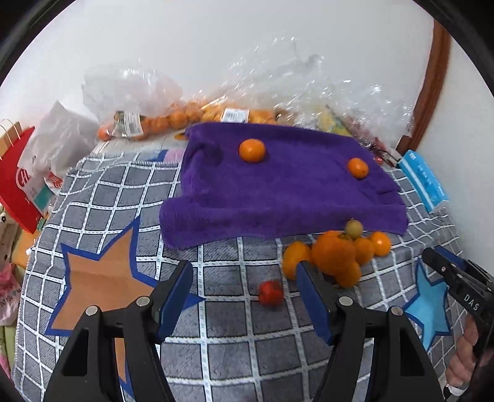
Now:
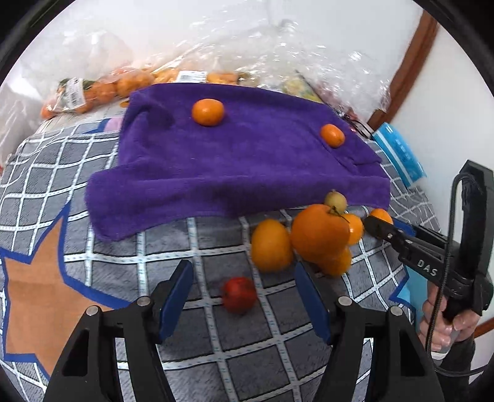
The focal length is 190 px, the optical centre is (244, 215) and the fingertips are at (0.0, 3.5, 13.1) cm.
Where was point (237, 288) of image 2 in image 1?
[270, 289]
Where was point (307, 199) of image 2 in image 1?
[330, 226]
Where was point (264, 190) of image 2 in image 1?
[296, 219]
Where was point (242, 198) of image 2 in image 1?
[278, 224]
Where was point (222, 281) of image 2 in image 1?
[259, 284]
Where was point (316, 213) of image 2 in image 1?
[330, 237]
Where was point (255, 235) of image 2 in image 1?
[286, 253]
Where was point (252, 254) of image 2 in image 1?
[283, 266]
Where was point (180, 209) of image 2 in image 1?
[231, 230]
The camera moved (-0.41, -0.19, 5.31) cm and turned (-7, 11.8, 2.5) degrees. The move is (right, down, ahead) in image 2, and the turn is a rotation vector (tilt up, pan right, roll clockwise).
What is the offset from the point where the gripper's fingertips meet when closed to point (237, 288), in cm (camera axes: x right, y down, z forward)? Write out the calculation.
In image 1: (270, 289)
Lens distortion: small
Without the rotation = (270, 289) rotated by (7, -11.8, -2.5) degrees = (233, 263)
Shift in y = 263 - 288 = -25 px
Pixels from centre = 263 - 215 = 48 px
Depth = (focal length × move down - pixels from centre × move ahead) / shift = (190 × (-0.19) - 48 × 5.31) / (-25) = (-36.1 - 254.88) / (-25) = -290.98 / (-25) = 11.6 cm
Right of the camera ≈ -0.4 cm
Down from the camera ≈ 4.7 cm
Offset = (right, down, depth) - fingertips = (-0.4, 4.7, 11.6) - (0.0, 3.5, 13.1) = (-0.4, 1.2, -1.5) cm
Between the fingers? yes
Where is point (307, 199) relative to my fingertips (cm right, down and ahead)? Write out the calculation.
In image 1: (330, 226)
Lens distortion: too large to triangulate
Depth by eye ≈ 18.2 cm
Right of the camera ≈ 6.4 cm
Down from the camera ≈ -1.5 cm
Offset = (right, down, depth) - fingertips = (6.4, -1.5, 18.2) - (0.0, 3.5, 13.1) = (6.4, -5.0, 5.1) cm
Between the fingers? no
